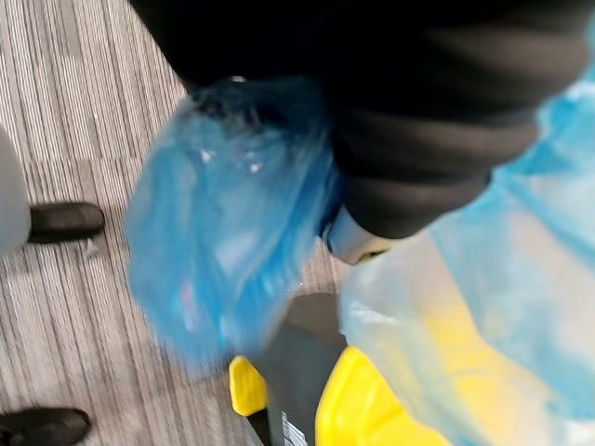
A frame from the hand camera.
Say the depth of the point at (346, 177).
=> 0.070 meters
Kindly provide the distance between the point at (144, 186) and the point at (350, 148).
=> 0.064 meters
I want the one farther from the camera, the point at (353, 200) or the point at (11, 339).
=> the point at (11, 339)
